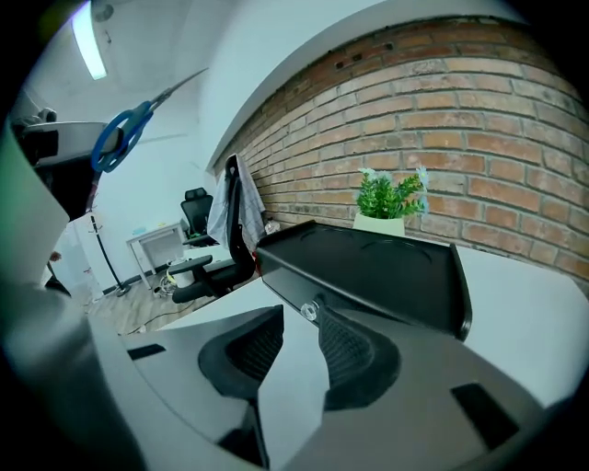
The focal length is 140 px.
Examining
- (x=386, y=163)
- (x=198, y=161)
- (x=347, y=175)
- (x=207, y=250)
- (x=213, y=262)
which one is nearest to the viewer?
(x=386, y=163)

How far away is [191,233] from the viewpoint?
1.908 meters

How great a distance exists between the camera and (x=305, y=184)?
2.036 ft

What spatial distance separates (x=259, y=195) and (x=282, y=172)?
1.093 ft

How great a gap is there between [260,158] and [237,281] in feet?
2.725

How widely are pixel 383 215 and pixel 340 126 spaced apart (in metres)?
0.371

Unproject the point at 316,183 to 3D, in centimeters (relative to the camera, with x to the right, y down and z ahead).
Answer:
(9.3, -22.6, 57.2)

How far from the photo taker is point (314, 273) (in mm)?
129

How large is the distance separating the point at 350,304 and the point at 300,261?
0.067 metres

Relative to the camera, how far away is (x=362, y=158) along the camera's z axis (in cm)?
39.1

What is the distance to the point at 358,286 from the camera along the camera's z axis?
108 mm

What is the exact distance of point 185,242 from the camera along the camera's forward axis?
3.316 ft

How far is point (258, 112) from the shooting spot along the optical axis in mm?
703

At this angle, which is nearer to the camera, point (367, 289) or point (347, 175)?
point (367, 289)

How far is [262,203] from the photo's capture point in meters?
0.929

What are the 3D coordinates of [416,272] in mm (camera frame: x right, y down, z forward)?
(110, 34, 99)

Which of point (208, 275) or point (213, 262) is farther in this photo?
point (213, 262)
